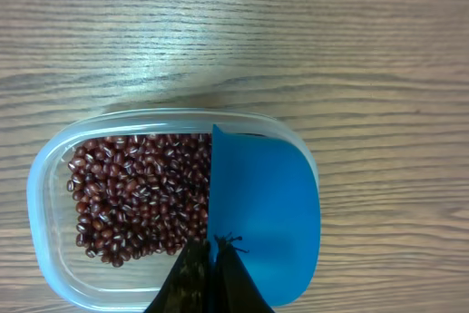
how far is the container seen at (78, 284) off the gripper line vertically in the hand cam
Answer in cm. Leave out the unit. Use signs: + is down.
7.4
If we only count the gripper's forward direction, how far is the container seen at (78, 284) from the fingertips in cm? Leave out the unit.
5.2
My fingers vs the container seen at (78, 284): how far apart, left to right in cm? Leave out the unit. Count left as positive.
8.2
